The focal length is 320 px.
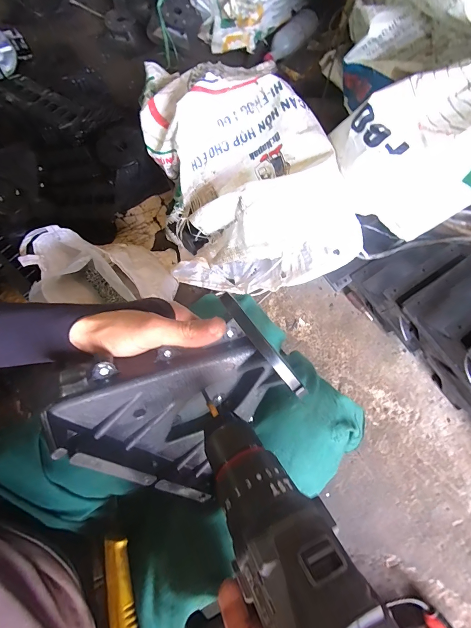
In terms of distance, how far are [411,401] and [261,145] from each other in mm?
726

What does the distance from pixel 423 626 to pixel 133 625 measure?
0.681 m

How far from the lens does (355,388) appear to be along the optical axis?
0.808 metres

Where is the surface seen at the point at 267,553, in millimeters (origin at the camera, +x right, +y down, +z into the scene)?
(16, 120, 164)

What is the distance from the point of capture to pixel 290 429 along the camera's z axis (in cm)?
33.5

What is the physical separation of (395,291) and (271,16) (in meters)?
0.925

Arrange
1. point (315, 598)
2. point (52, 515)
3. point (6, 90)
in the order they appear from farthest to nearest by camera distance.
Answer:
point (6, 90)
point (52, 515)
point (315, 598)

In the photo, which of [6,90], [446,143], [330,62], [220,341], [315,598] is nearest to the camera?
[315,598]

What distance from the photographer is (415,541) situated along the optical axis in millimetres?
738

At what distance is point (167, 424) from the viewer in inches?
10.62

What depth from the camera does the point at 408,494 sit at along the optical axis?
75.9cm

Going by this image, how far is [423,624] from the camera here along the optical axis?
0.689m

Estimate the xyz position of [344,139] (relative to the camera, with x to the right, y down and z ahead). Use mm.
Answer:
(224, -361, 640)

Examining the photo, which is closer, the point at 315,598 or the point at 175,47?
the point at 315,598

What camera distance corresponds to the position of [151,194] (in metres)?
0.877

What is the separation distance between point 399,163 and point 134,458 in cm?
68.0

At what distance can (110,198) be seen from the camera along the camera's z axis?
0.746 m

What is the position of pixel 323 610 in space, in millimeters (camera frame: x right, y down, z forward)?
(38, 129, 144)

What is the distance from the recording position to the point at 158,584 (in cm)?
34.0

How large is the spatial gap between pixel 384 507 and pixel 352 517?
80mm

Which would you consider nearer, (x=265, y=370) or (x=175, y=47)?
(x=265, y=370)

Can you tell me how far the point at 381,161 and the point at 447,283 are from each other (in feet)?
0.982
